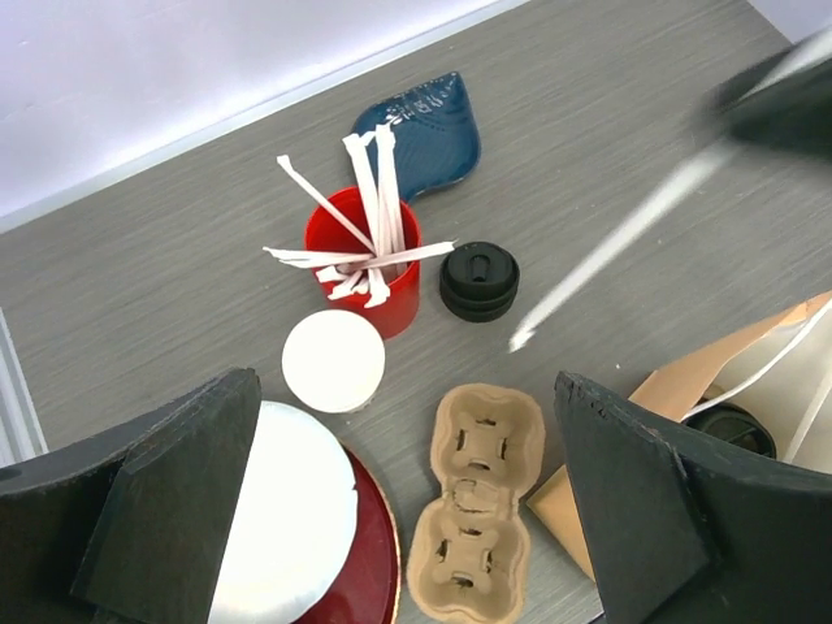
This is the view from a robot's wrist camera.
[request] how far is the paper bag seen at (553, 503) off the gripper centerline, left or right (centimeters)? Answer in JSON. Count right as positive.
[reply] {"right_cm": 13.1}
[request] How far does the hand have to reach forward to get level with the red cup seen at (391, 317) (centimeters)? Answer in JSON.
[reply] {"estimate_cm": 25.5}
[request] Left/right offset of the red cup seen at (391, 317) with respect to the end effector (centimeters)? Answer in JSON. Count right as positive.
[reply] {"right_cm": -2.1}
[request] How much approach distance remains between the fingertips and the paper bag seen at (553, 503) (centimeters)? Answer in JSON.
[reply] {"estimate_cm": 8.5}
